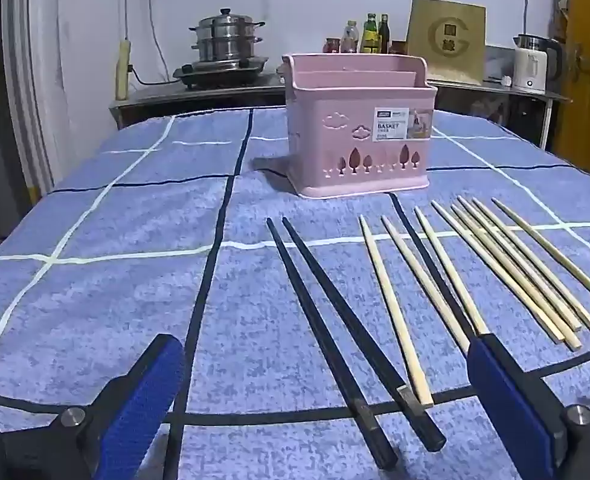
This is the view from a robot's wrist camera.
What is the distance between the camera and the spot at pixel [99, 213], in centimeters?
35.7
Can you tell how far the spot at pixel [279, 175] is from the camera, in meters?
0.414
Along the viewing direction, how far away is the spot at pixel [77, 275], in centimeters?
26.3
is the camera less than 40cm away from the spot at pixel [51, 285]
Yes
